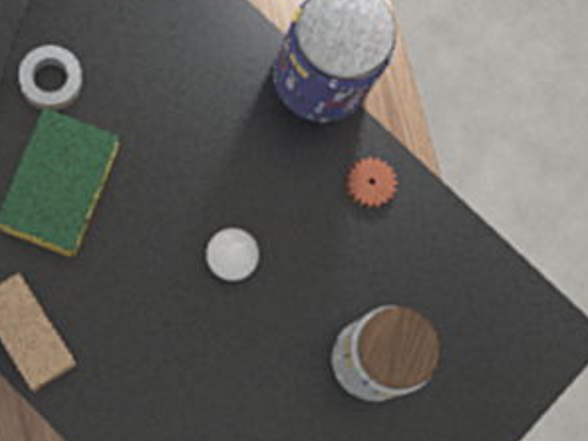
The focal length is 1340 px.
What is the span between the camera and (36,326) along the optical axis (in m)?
1.086

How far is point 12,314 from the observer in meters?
1.085

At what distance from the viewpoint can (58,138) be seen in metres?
1.113

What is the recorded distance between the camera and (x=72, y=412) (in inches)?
43.57

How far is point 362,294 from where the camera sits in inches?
45.69

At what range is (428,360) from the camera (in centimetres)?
104.4

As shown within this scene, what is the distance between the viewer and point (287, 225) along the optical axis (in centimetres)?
116.3

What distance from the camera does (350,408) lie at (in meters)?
1.141

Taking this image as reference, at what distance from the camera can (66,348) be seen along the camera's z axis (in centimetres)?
108.7
